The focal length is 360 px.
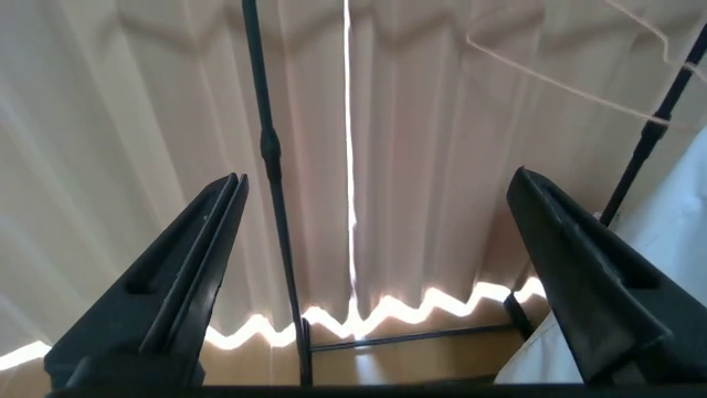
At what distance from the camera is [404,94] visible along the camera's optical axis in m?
0.765

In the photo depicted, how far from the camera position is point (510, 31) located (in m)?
0.710

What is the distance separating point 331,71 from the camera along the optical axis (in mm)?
703

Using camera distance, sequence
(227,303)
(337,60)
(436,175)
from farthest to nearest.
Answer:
(227,303), (436,175), (337,60)

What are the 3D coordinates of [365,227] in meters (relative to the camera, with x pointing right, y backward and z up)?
(0.051, -0.960, -0.070)

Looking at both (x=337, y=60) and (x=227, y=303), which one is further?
(x=227, y=303)

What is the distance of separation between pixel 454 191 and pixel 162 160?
27.69 inches

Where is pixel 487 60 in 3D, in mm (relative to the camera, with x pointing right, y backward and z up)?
(294, -742, 291)

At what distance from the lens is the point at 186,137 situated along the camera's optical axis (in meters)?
0.762

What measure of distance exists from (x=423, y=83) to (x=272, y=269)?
25.72 inches

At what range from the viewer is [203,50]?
69.0 centimetres

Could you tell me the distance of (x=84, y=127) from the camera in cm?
74.6

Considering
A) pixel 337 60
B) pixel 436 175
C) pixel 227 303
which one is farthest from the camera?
pixel 227 303

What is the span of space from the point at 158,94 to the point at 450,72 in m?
0.578

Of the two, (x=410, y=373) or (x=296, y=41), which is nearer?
(x=296, y=41)

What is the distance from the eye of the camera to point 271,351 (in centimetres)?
117.8

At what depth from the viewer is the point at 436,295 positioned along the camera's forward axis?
1243mm

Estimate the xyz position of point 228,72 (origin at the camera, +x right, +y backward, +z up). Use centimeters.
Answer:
(-22.5, -69.3, 24.6)

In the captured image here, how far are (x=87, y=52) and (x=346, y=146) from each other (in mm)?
517

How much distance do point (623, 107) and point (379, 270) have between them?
752 mm

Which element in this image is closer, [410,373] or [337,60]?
[337,60]

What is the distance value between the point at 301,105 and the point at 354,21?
0.214m

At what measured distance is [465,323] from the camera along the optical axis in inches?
48.26
